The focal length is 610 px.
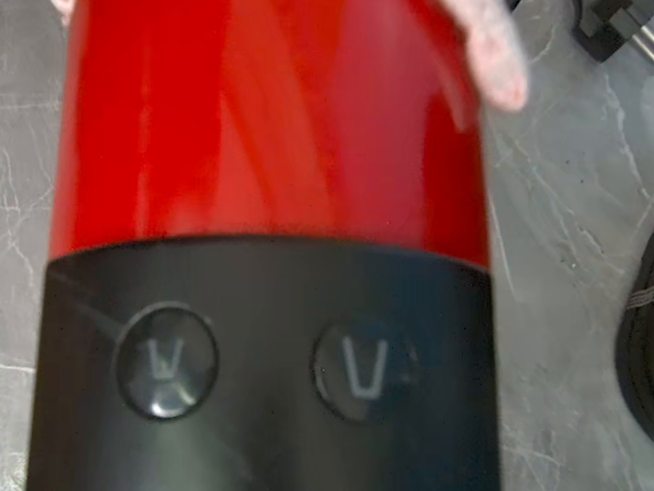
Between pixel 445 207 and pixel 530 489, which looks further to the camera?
pixel 530 489

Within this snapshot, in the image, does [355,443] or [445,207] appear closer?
[355,443]

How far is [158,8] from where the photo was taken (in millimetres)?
93

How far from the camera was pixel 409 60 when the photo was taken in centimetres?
9.8

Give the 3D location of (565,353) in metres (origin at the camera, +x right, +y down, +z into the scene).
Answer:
(0.105, 0.047, 0.286)

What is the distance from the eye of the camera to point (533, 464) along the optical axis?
0.883ft

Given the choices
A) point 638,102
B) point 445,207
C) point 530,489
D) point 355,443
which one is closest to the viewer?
point 355,443

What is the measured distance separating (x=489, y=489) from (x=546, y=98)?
27.1cm

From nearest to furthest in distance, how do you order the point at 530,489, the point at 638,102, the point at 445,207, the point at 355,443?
the point at 355,443 → the point at 445,207 → the point at 530,489 → the point at 638,102

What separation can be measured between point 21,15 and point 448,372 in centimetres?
31.1

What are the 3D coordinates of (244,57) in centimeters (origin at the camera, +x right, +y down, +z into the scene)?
(-1.2, -2.4, 8.9)

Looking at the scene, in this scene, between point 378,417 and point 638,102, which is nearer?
point 378,417

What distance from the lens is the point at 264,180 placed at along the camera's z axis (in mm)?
84

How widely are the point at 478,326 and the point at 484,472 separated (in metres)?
0.02

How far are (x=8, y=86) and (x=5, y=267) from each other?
8.8cm

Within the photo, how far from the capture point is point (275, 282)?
3.10 inches

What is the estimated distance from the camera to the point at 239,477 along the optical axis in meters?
0.07

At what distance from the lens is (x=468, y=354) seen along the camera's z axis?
0.09 meters

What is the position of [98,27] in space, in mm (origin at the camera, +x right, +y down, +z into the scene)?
(-36, -31, 97)

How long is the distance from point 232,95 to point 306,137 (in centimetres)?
1.2

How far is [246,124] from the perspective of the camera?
87mm

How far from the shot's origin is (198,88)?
0.290 feet

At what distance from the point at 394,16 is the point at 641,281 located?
0.784 feet
